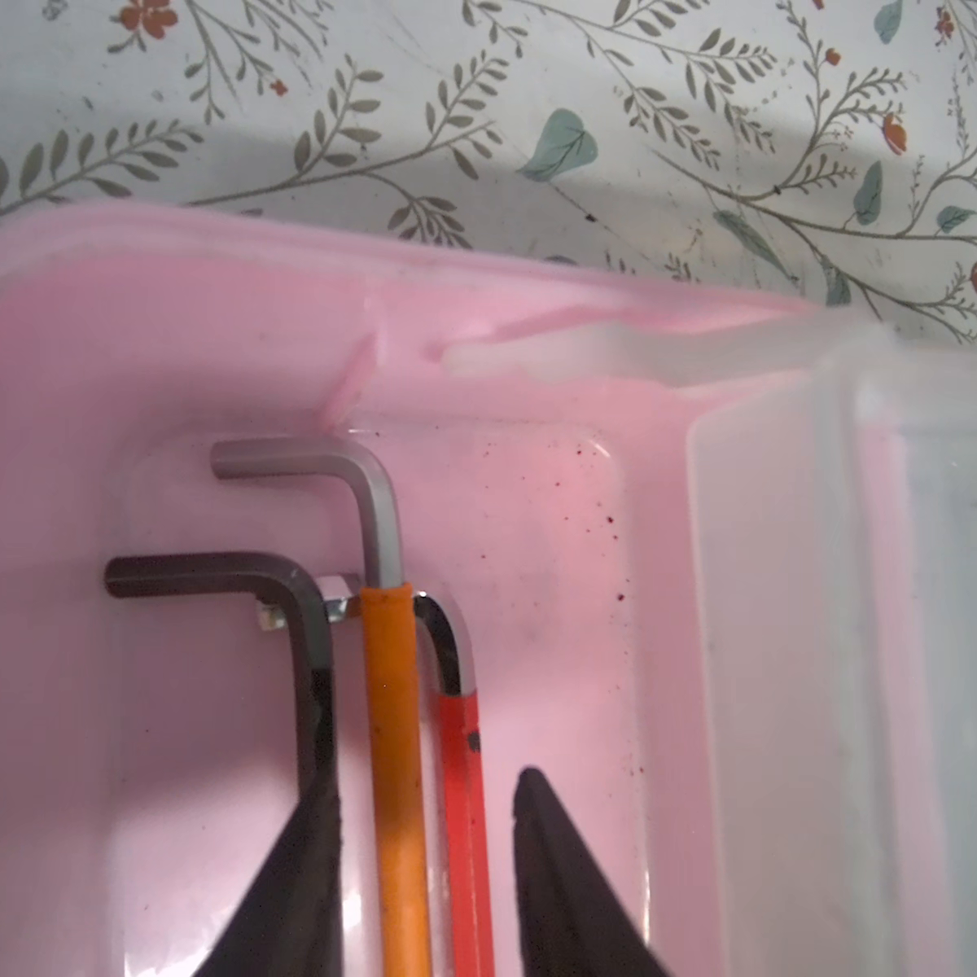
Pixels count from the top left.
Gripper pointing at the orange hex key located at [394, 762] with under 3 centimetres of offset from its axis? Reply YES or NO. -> YES.
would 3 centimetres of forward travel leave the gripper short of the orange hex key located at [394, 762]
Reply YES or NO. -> NO.
